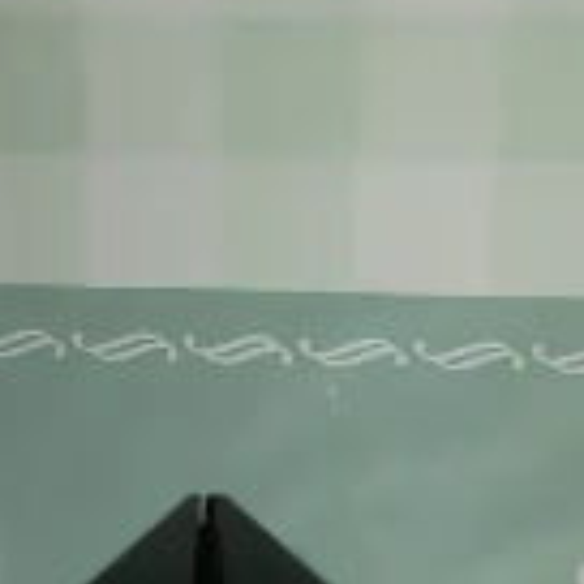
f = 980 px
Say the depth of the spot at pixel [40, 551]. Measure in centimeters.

33.3 centimeters or so.

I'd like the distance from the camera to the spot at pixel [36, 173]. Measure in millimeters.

About 304 millimeters from the camera.

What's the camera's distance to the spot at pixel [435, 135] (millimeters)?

Close to 307 millimeters.

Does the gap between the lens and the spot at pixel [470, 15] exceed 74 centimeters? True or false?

False.

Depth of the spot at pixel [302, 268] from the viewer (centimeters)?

31.5 centimeters or so.

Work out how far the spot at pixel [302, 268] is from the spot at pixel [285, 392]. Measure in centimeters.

Estimated: 4.2 centimeters.

